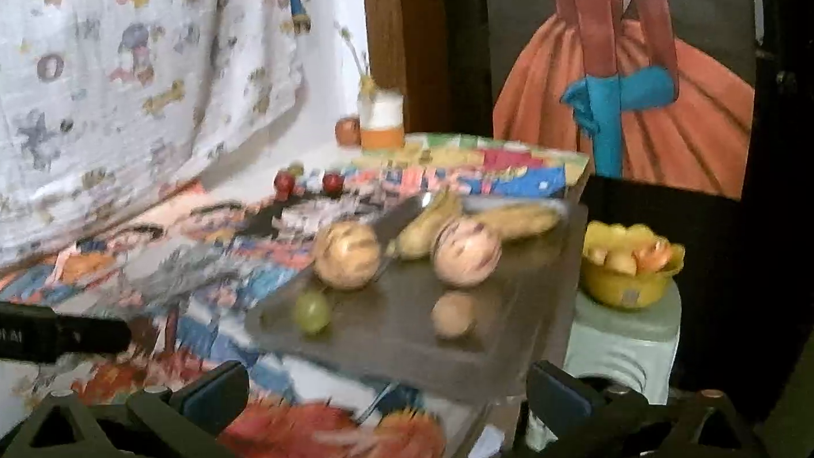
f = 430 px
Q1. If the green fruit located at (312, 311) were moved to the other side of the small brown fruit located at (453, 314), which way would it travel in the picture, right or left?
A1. right

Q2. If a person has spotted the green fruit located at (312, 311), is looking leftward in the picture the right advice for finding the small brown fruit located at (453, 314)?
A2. no

